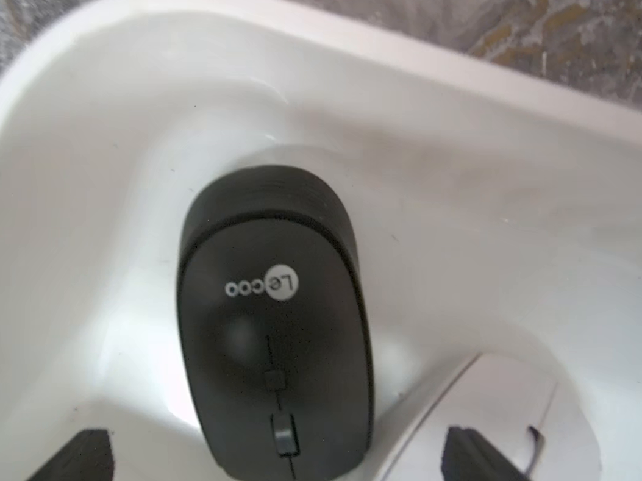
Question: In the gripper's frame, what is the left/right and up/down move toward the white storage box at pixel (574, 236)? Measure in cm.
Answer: right: 10, then up: 2

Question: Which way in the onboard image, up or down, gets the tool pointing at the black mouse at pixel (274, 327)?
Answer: up

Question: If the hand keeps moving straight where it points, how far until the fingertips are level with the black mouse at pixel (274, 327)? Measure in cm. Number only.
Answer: 3

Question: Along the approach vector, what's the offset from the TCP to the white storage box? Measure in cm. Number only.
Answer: 6

